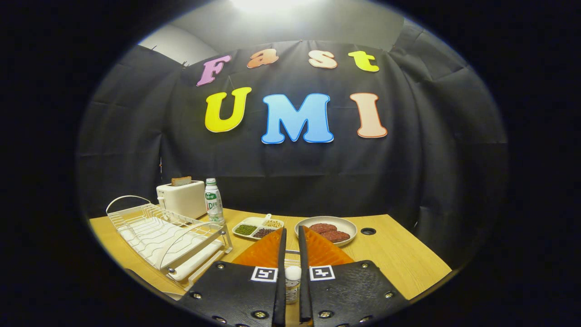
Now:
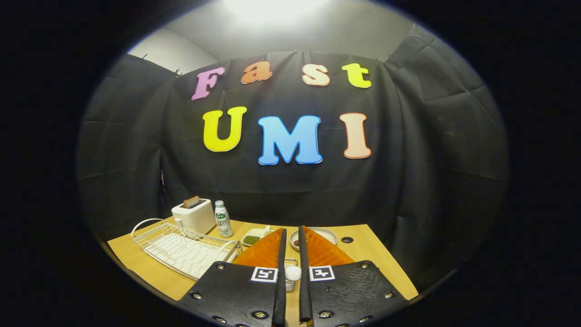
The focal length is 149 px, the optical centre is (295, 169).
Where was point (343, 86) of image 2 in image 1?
[351, 69]
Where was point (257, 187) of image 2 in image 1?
[259, 170]
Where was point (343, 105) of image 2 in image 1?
[352, 86]
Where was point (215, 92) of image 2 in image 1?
[221, 78]
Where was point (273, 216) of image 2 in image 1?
[279, 203]
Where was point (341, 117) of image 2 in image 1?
[352, 96]
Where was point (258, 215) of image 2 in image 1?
[262, 203]
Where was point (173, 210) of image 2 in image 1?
[158, 187]
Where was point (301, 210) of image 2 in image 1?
[310, 198]
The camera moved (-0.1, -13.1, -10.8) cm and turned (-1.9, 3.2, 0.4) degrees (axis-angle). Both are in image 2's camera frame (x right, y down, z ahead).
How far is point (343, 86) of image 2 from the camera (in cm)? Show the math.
Match in image 1: (351, 69)
Lens distortion: too large to triangulate
Depth ≈ 75.4 cm
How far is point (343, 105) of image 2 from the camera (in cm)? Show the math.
Match in image 1: (352, 86)
Lens distortion: too large to triangulate
Depth ≈ 76.3 cm
